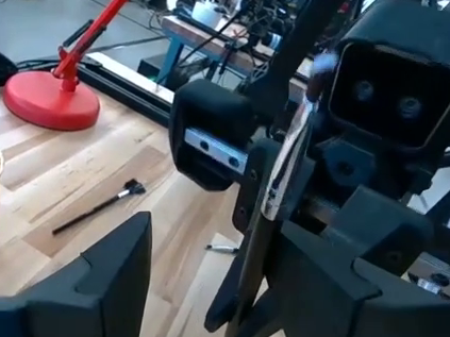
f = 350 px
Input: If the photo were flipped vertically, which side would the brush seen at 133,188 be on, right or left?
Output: left
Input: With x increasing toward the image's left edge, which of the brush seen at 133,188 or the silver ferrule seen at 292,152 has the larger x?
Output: the brush
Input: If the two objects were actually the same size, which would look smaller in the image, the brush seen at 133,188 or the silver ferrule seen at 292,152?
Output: the brush
